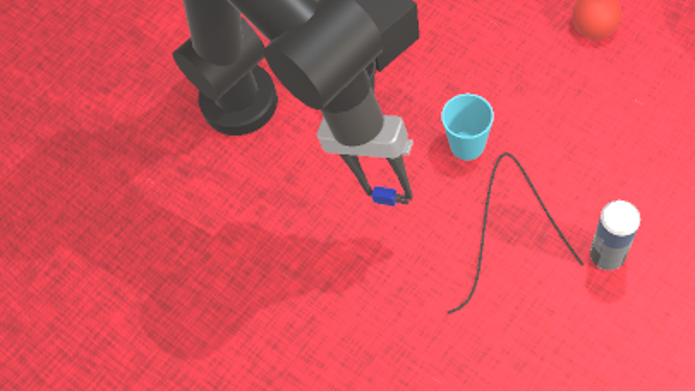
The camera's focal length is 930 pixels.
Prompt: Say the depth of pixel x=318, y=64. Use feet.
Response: Approximately 3ft.

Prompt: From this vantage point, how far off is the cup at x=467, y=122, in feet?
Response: The depth is 5ft.

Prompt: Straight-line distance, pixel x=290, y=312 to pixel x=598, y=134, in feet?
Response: It comes to 2ft.

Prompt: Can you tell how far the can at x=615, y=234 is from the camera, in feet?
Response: About 4ft from the camera.

